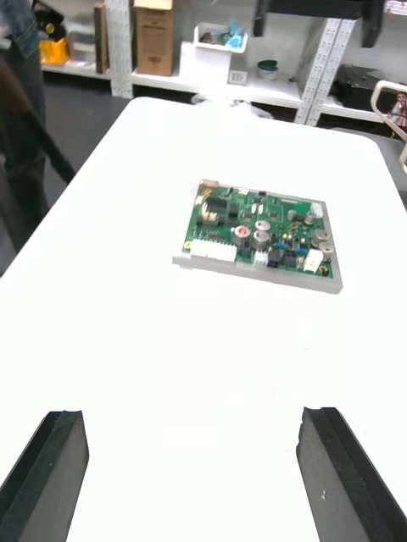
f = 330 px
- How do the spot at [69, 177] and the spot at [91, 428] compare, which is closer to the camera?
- Pretty sure it's the spot at [91, 428].
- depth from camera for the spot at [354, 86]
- That's 2.498 meters.
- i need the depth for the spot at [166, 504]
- 0.344 meters or so.
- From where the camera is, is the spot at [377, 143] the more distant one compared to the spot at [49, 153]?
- Yes.
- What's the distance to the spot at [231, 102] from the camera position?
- It's 2.496 meters away.
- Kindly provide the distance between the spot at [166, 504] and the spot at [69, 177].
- I'd say 1.041 meters.
